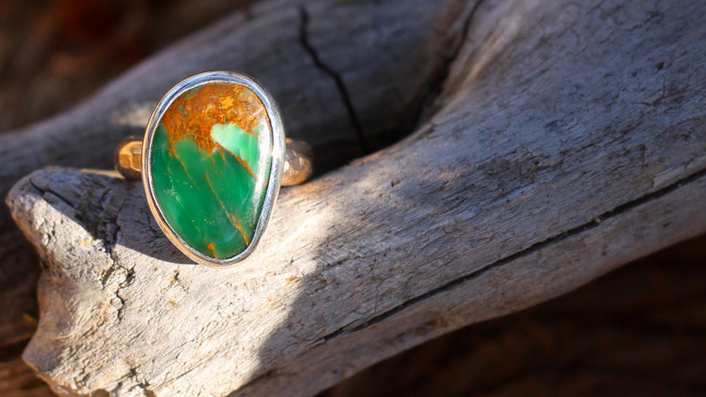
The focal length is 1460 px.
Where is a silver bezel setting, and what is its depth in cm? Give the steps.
Location: (272, 171)
Edges: (211, 267), (223, 69)
Span in the image = √((223 − 211)² + (267 − 69)²) = 198 px
Physical span ≈ 1.8 cm
Distance = focal length × physical span ÷ span in the image = 1460 × 1.8 ÷ 198 = 13.3 cm
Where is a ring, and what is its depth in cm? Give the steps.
Location: (214, 163)
Edges: (205, 262), (224, 69)
Span in the image = √((224 − 205)² + (262 − 69)²) = 194 px
Physical span ≈ 1.8 cm
Distance = focal length × physical span ÷ span in the image = 1460 × 1.8 ÷ 194 = 13.5 cm
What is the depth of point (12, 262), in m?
0.143
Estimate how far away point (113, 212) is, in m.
0.135
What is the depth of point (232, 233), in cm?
13.0
